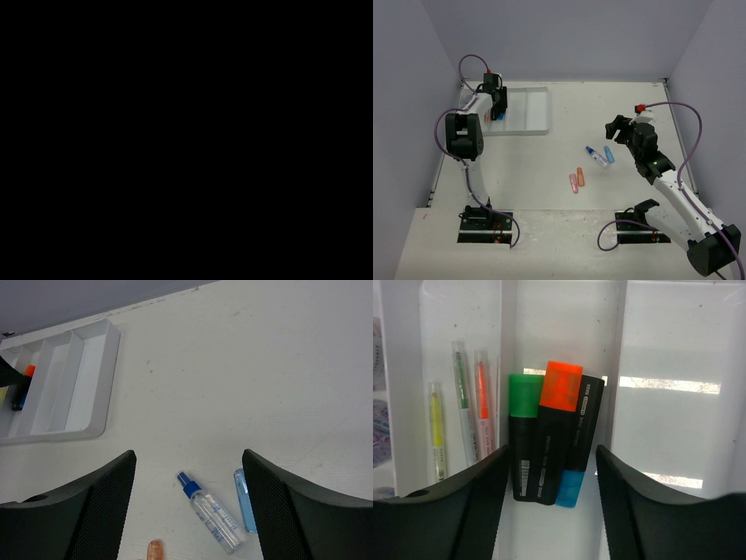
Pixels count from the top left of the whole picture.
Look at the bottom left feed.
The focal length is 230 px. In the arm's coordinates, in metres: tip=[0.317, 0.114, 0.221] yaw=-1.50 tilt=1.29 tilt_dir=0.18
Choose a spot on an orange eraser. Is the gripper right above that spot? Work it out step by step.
Orange eraser: pixel (154, 550)
Going straight down, the gripper lands at: (241, 488)
Error right in the picture ≈ -0.133 m
Error up in the picture ≈ -0.084 m
Picture right, in the arm's axes = (cos(yaw), sin(yaw)) = (cos(-1.50), sin(-1.50)) = (0.071, -0.997)
Picture up, in the arm's axes = (-sin(yaw), cos(yaw)) = (0.997, 0.071)
Move = error right · picture right + error up · picture up = -0.133 · (0.071, -0.997) + (-0.084) · (0.997, 0.071) = (-0.093, 0.127) m
New position = tip + move = (0.317, 0.114) + (-0.093, 0.127) = (0.224, 0.241) m
Distance to move = √((-0.093)² + 0.127²) = 0.157 m
Lined up (within 0.02 m)? 0.157 ≥ 0.02, so no
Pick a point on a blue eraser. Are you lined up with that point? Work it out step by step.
Blue eraser: pixel (244, 502)
Going straight down, the gripper lands at: (241, 488)
Error right in the picture ≈ 0.004 m
Error up in the picture ≈ -0.019 m
Picture right, in the arm's axes = (cos(yaw), sin(yaw)) = (cos(-1.50), sin(-1.50)) = (0.071, -0.997)
Picture up, in the arm's axes = (-sin(yaw), cos(yaw)) = (0.997, 0.071)
Move = error right · picture right + error up · picture up = 0.004 · (0.071, -0.997) + (-0.019) · (0.997, 0.071) = (-0.019, -0.005) m
New position = tip + move = (0.317, 0.114) + (-0.019, -0.005) = (0.298, 0.109) m
Distance to move = √((-0.019)² + (-0.005)²) = 0.01965 m
Lined up (within 0.02 m)? 0.01965 < 0.02, so yes
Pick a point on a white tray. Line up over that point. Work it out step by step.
White tray: pixel (108, 382)
Going straight down, the gripper lands at: (241, 488)
Error right in the picture ≈ -0.258 m
Error up in the picture ≈ 0.224 m
Picture right, in the arm's axes = (cos(yaw), sin(yaw)) = (cos(-1.50), sin(-1.50)) = (0.071, -0.997)
Picture up, in the arm's axes = (-sin(yaw), cos(yaw)) = (0.997, 0.071)
Move = error right · picture right + error up · picture up = -0.258 · (0.071, -0.997) + 0.224 · (0.997, 0.071) = (0.205, 0.273) m
New position = tip + move = (0.317, 0.114) + (0.205, 0.273) = (0.522, 0.387) m
Distance to move = √(0.205² + 0.273²) = 0.341 m
Lined up to begin with (within 0.02 m)? 0.341 ≥ 0.02, so no
